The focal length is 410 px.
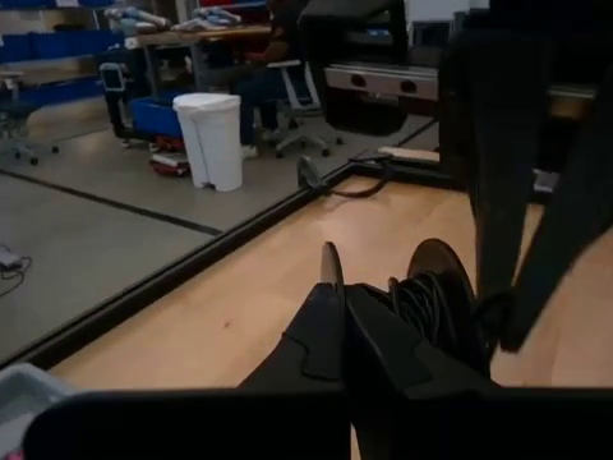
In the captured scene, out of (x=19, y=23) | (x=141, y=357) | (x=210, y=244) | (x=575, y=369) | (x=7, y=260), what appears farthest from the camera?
(x=19, y=23)

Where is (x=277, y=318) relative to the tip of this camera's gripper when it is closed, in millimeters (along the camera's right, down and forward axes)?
(-37, 62, 272)

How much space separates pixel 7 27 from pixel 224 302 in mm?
5322

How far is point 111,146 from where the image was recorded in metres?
4.266

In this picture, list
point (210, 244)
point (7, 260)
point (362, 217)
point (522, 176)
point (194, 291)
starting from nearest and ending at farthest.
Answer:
point (522, 176), point (194, 291), point (210, 244), point (362, 217), point (7, 260)

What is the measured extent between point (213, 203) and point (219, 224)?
324 mm

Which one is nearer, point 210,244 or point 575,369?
point 575,369

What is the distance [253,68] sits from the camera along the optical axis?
128.05 inches

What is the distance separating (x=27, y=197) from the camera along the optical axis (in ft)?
10.109

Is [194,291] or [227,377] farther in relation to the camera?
[194,291]

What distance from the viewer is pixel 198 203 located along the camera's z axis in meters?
2.770

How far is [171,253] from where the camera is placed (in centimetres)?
217.6

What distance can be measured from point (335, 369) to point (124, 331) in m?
0.364

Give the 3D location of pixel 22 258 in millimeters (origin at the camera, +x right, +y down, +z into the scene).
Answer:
(-1526, 154, 2207)

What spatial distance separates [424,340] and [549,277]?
4.5 cm

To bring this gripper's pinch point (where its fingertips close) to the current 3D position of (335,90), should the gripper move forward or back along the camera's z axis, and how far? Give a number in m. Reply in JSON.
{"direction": "forward", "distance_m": 0.059}

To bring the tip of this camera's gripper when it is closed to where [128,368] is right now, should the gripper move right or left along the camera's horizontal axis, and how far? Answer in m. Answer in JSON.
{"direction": "left", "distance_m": 0.156}

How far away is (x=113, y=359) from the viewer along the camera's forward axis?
0.345 metres

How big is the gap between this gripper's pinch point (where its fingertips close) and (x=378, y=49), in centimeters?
9.8

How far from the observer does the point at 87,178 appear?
3409mm

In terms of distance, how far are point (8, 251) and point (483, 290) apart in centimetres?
274.8

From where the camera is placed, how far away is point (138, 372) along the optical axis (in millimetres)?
329

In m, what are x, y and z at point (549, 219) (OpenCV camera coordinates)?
(0.061, -0.003, 0.102)

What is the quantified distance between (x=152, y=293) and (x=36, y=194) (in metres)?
3.326

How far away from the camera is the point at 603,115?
0.104m

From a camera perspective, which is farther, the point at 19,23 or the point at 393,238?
the point at 19,23

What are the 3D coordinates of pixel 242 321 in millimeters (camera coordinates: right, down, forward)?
(-59, 84, 381)
